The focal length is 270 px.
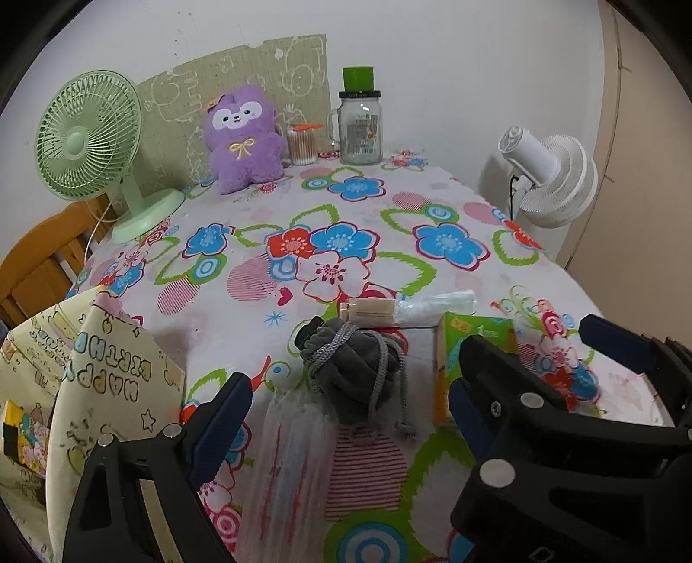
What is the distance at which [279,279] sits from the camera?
235 millimetres

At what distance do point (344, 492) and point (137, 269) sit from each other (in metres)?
0.360

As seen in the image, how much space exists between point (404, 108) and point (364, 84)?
0.206m

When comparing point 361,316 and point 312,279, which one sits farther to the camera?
point 312,279

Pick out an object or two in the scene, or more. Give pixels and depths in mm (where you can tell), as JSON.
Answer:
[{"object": "green tissue pack", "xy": [454, 349]}, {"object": "glass jar", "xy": [359, 126]}, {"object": "swab jar", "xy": [303, 143], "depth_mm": 432}, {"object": "wooden chair", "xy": [39, 260]}, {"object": "green fan", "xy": [87, 143]}, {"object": "yellow birthday box", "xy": [108, 390]}]

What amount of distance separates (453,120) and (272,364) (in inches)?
27.23

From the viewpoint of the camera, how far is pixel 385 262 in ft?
0.799

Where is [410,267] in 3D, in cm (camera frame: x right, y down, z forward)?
(5.6, -3.2, 23.7)

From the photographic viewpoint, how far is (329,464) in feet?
0.411

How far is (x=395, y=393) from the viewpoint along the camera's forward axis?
158mm

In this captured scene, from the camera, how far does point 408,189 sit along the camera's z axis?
0.358m

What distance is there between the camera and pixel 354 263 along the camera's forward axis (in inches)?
9.70

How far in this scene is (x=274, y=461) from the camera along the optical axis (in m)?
0.113

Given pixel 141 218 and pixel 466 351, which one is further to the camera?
pixel 141 218

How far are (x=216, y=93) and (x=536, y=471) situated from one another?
0.635 m

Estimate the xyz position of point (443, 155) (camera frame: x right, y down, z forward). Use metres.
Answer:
(0.253, -0.389, 0.594)

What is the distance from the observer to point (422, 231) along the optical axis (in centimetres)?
27.8

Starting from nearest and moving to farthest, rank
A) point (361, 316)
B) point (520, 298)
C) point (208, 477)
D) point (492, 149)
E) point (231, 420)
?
point (208, 477), point (231, 420), point (361, 316), point (520, 298), point (492, 149)
